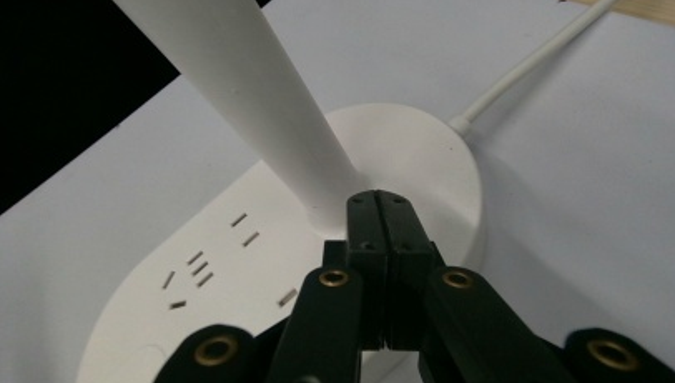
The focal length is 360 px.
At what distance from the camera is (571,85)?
16.4cm

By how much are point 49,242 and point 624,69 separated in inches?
13.95

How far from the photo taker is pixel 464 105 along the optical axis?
180mm

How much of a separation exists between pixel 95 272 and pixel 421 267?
223 mm

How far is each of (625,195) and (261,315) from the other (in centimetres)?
14.0

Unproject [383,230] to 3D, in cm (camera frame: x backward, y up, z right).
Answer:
(-8.2, -0.9, 1.0)

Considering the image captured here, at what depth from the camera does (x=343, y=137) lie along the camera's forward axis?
0.157m

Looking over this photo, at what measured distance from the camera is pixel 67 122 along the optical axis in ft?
1.069

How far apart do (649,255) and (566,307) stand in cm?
3.2

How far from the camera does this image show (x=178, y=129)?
26.5cm

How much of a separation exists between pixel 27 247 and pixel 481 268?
304 millimetres

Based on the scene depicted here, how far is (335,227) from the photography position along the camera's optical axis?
128mm

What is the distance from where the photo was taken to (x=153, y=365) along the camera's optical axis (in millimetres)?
134

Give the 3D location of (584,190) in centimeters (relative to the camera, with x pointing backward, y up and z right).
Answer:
(-13.8, 0.0, 9.5)

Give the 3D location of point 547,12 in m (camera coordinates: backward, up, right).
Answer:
(-0.191, 0.095, 0.112)

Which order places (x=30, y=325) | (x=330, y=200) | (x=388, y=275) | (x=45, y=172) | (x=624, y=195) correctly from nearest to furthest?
(x=388, y=275)
(x=330, y=200)
(x=624, y=195)
(x=30, y=325)
(x=45, y=172)

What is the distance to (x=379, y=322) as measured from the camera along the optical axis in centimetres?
7.5

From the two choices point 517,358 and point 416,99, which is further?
point 416,99

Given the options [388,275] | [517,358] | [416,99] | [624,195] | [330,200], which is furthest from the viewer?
[416,99]

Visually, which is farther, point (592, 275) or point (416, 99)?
point (416, 99)

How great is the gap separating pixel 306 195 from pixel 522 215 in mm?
87

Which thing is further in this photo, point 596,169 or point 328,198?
point 596,169

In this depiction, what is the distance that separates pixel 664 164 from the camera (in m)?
0.133
